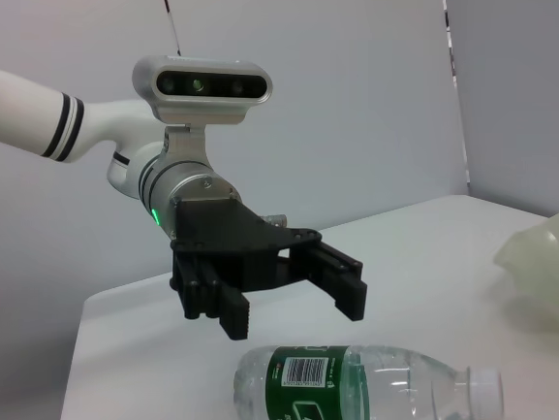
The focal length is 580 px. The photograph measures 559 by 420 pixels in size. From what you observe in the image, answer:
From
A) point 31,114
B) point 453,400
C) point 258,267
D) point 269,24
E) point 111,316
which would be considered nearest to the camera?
point 258,267

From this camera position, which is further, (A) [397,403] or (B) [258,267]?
(A) [397,403]

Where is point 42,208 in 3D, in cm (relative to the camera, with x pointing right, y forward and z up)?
(-33.4, 83.0, 0.3)

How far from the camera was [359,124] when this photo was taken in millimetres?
900

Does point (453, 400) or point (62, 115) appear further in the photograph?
point (62, 115)

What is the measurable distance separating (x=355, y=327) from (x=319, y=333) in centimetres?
3.5

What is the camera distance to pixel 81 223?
0.847 meters

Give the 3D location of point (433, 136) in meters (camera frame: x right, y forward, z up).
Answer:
(0.241, 0.925, 0.116)

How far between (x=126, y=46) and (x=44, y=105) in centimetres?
37.3

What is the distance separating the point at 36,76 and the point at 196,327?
0.417 metres

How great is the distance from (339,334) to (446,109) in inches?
19.48

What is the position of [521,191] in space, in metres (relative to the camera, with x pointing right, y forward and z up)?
(0.333, 0.816, 0.025)

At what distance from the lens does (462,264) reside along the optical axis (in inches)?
26.37

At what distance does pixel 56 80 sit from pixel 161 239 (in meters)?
0.264

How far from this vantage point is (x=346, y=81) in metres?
0.882

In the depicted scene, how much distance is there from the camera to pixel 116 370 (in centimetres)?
58.3

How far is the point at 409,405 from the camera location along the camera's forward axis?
1.286 feet

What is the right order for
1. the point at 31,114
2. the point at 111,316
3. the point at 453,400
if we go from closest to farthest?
1. the point at 453,400
2. the point at 31,114
3. the point at 111,316

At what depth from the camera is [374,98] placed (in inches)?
35.22

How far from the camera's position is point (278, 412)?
406 millimetres

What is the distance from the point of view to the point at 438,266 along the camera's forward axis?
0.678 metres

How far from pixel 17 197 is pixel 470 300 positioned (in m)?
0.610

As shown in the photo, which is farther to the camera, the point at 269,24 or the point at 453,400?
the point at 269,24
